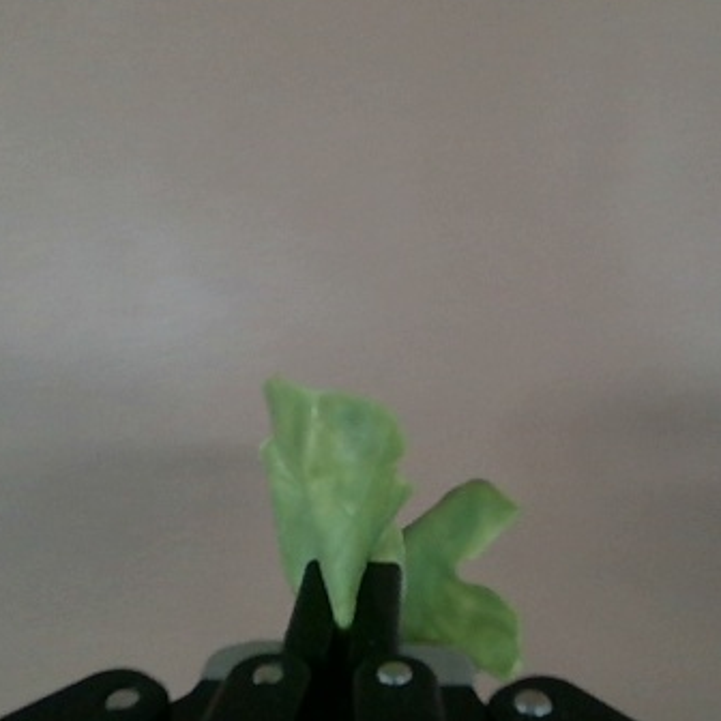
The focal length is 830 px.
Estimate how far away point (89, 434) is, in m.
0.399
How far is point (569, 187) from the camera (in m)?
0.386
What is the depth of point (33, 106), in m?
0.409
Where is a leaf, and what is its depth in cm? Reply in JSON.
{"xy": [337, 445], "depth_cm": 16.2}
